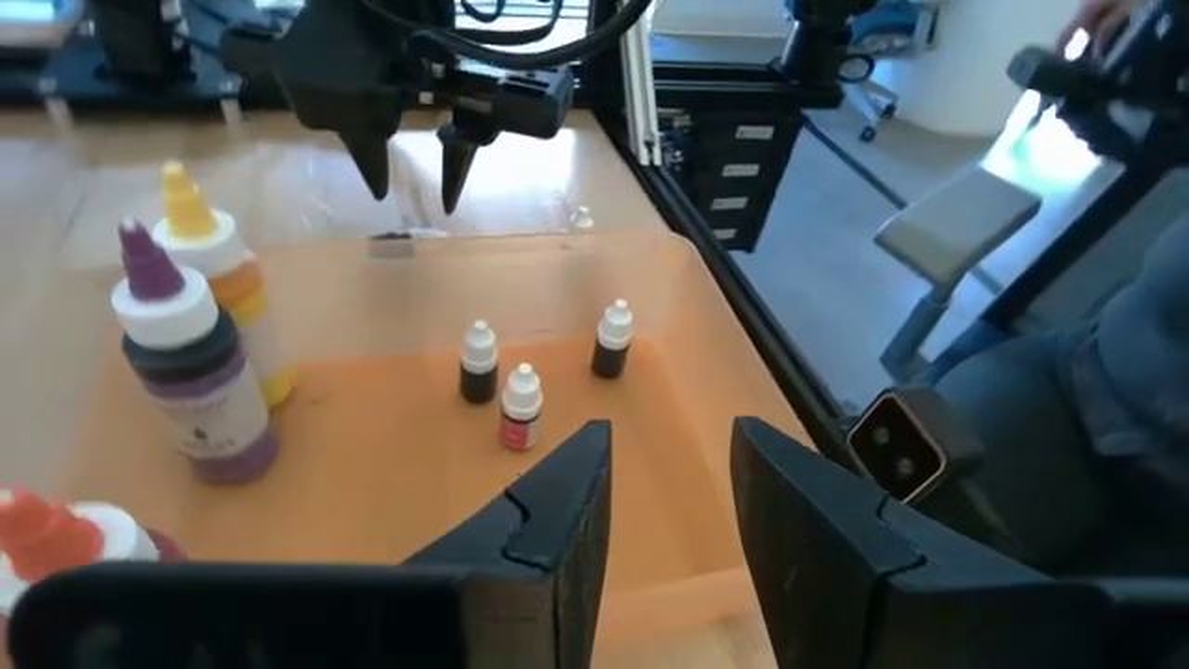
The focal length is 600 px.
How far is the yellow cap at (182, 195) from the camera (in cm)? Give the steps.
Physical span ≈ 2.7 cm
Opposite edges: (171, 161), (196, 236)
Span in the image = √((196 − 171)² + (236 − 161)²) = 79 px
Distance from the camera = focal length × physical span ÷ span in the image = 600 × 2.7 ÷ 79 = 20.5 cm
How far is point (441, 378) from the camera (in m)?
0.32
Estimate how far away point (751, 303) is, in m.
0.39
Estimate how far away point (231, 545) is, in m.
0.24
